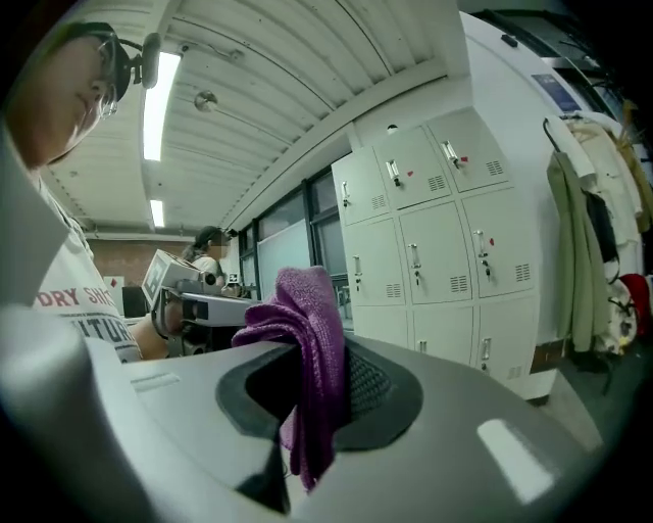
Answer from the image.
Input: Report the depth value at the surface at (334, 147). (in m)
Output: about 1.588m
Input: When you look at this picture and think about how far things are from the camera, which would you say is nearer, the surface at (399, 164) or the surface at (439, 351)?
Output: the surface at (439, 351)
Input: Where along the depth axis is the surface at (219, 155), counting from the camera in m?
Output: about 1.632m
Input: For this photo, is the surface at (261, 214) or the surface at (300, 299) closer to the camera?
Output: the surface at (300, 299)
